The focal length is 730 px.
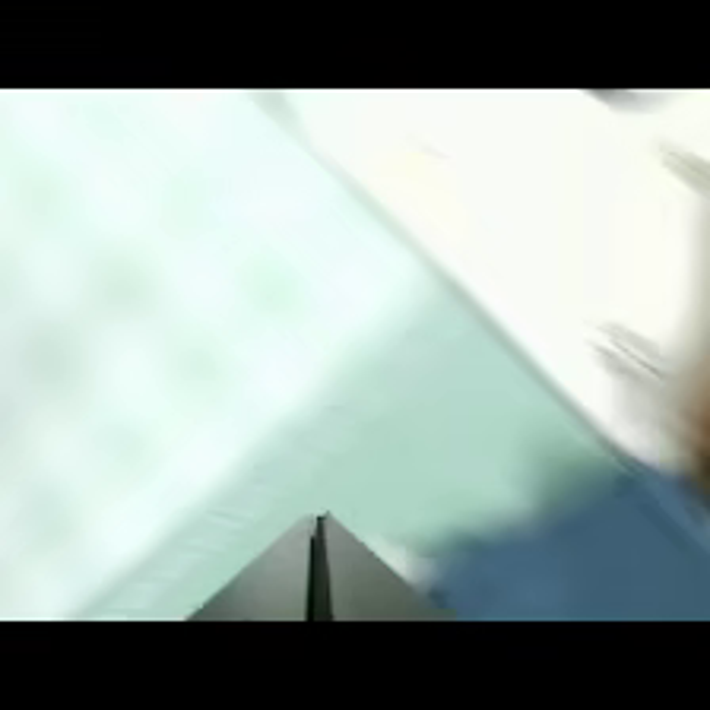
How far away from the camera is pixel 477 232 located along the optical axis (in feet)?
1.528

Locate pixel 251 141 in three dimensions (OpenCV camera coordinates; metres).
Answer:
(-0.039, -0.177, 0.508)

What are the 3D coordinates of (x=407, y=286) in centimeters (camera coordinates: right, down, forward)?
(6.4, -7.0, 47.1)

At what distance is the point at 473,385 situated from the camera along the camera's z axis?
0.455 m

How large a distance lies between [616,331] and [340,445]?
0.183m

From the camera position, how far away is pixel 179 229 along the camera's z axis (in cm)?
50.9

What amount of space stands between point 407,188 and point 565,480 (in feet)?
0.695

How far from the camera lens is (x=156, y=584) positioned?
0.489 meters

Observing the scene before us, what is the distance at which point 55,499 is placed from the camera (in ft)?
1.674

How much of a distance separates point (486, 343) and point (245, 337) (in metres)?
0.157

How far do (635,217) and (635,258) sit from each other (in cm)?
2.6

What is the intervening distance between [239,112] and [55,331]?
0.202 metres

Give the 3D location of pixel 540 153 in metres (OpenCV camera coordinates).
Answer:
(0.148, -0.154, 0.465)

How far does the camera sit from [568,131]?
463 mm

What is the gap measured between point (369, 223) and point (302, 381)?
0.374ft

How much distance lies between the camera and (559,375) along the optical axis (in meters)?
0.444

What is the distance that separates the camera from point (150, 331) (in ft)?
1.641

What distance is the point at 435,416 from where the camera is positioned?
45.8 centimetres
